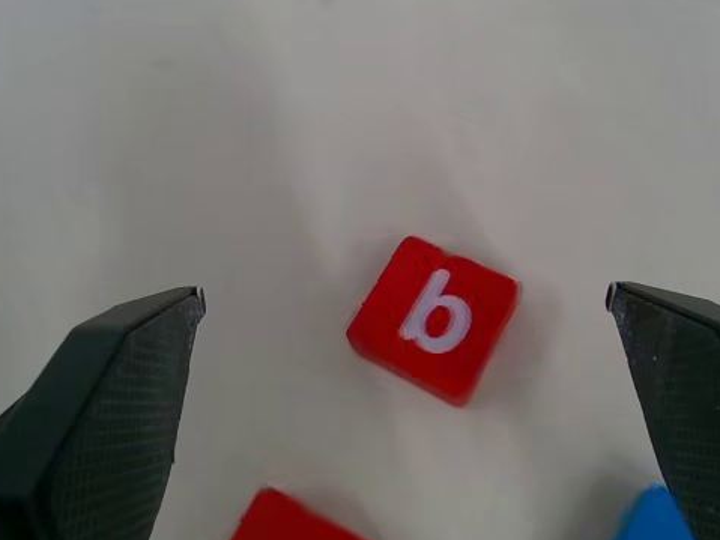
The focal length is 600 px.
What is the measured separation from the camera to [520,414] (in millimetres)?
133

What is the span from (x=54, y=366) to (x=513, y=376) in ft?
0.325

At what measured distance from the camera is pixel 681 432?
0.262ft

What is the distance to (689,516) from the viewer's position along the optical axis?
79 millimetres

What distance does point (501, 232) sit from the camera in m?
0.154

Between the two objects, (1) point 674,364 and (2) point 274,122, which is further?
(2) point 274,122

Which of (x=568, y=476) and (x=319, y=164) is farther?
(x=319, y=164)

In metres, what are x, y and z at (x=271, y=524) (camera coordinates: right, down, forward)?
(-0.017, 0.050, 0.118)

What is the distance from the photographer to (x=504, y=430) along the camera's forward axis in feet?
0.434

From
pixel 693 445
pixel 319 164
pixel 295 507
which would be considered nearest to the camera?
pixel 693 445

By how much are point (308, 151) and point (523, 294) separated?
3.02 inches

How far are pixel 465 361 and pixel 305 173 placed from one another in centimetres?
7.8

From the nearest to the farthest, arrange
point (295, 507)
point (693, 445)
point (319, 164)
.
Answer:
point (693, 445), point (295, 507), point (319, 164)

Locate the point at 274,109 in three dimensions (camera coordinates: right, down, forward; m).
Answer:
(-0.027, -0.051, 0.188)

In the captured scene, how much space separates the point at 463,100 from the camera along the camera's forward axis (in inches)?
6.92

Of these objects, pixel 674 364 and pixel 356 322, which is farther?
pixel 356 322

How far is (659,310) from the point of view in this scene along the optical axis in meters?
0.088

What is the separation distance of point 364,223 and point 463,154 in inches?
1.37

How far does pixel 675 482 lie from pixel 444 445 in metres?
0.058

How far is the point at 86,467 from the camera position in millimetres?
64

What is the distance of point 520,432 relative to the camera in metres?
0.131

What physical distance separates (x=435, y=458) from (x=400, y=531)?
17mm

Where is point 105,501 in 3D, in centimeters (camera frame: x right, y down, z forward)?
(-2.9, 2.6, 6.8)
